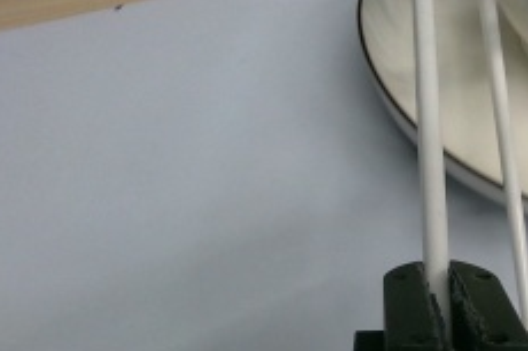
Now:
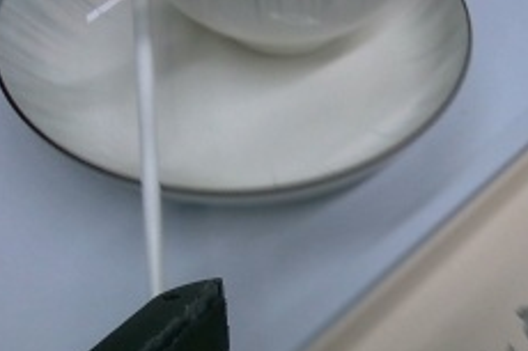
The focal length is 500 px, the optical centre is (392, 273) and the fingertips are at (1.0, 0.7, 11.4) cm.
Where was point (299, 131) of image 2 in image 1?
out of view
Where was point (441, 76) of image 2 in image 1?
out of view
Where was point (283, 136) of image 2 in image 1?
out of view
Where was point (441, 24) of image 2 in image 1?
out of view
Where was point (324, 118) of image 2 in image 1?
out of view
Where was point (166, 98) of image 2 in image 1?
[484, 102]
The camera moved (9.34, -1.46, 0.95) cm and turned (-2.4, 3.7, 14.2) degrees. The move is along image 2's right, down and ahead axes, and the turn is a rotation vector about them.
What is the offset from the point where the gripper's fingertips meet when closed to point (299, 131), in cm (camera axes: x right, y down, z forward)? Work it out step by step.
In image 1: out of view, so can't triangulate
Depth: about 20.3 cm
Right of the camera = (x - centre x) * depth / focal length = (299 - 392) * 20.3 / 500 = -3.8 cm
Down from the camera = (y - centre y) * depth / focal length = (131 - 273) * 20.3 / 500 = -5.8 cm
Offset = (right, down, depth) - fingertips = (-3.8, -5.8, 20.3) - (1.0, 0.7, 11.4) = (-4.8, -6.5, 8.9) cm
Between the fingers? no
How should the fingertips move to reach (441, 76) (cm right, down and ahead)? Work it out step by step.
In image 1: out of view, so can't triangulate
Depth: about 20.4 cm
Right of the camera = (x - centre x) * depth / focal length = (441 - 392) * 20.4 / 500 = 2.0 cm
Down from the camera = (y - centre y) * depth / focal length = (76 - 273) * 20.4 / 500 = -8.0 cm
Offset = (right, down, depth) - fingertips = (2.0, -8.0, 20.4) - (1.0, 0.7, 11.4) = (1.0, -8.7, 9.0) cm
Between the fingers? no
